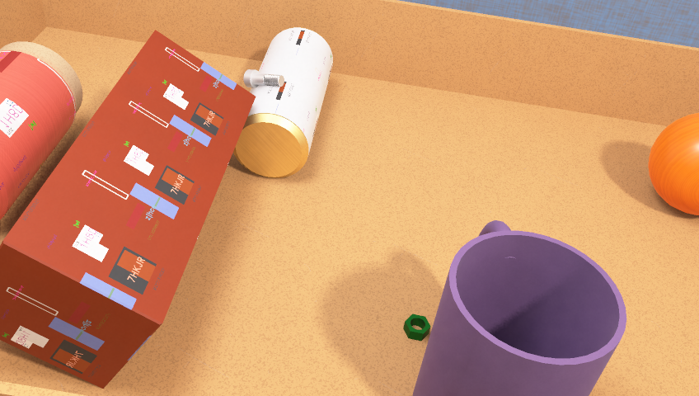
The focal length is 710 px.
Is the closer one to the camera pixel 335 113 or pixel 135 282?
pixel 135 282

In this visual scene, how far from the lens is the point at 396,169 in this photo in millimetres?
517

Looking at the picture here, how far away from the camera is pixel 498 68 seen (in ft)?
1.943

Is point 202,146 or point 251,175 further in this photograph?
point 251,175

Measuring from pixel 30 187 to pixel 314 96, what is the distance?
0.650 ft

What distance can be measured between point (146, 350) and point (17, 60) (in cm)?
20.9

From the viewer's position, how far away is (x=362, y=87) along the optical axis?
59.9cm

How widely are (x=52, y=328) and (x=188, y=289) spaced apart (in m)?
0.094

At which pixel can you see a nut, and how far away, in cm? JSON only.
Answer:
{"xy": [418, 322], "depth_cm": 40.4}

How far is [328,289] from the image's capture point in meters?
0.419

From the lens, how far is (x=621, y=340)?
0.416m

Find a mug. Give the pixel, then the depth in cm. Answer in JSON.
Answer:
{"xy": [526, 314], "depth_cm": 36.2}

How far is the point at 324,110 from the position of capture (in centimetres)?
56.6

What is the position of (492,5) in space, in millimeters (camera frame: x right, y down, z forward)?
(203, -273, 1003)

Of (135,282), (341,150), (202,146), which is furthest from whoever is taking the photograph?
(341,150)

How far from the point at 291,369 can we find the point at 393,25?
316mm

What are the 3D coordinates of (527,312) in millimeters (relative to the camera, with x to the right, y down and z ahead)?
(91, 58, 360)

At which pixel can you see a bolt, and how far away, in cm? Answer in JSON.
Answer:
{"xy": [262, 79], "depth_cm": 48.4}

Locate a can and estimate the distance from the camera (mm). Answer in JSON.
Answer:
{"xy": [286, 106], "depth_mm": 470}

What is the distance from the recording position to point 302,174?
0.500m

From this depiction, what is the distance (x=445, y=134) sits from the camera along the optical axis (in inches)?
22.04
